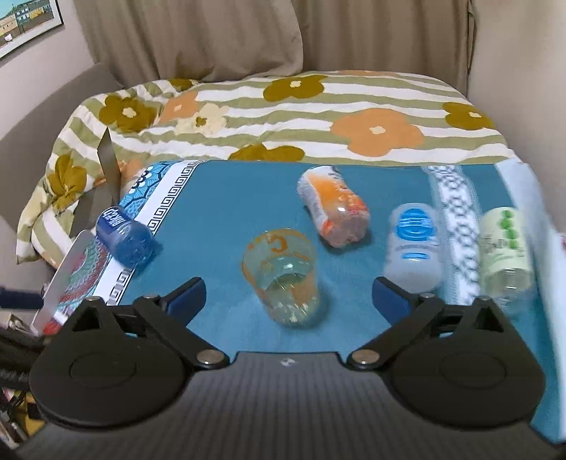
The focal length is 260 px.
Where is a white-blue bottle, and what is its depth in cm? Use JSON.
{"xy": [412, 244], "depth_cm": 22.0}
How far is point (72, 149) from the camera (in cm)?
86.3
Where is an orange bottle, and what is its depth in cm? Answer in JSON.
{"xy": [333, 209], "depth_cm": 26.7}
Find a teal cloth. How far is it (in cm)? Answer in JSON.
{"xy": [230, 198], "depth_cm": 38.6}
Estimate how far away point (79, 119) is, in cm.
90.3
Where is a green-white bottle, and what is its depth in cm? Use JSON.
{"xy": [504, 244], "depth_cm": 19.7}
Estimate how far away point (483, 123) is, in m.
0.696
